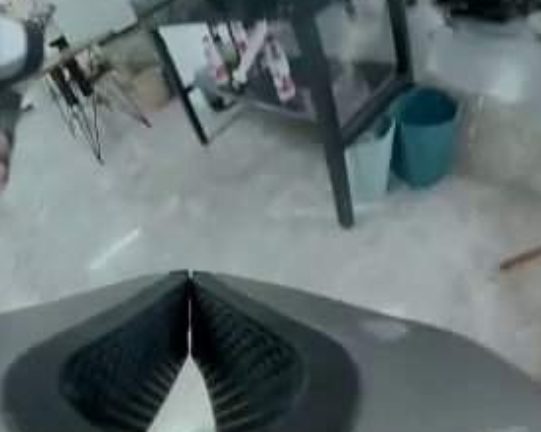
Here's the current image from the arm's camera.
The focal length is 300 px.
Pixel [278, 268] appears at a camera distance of 106 centimeters.
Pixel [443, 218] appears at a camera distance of 101 centimeters.
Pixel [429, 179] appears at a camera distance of 105 centimeters.
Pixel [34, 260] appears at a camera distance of 130 centimeters.
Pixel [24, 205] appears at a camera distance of 169 centimeters.
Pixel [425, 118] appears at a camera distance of 102 centimeters.
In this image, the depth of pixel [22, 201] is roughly 173 centimeters.
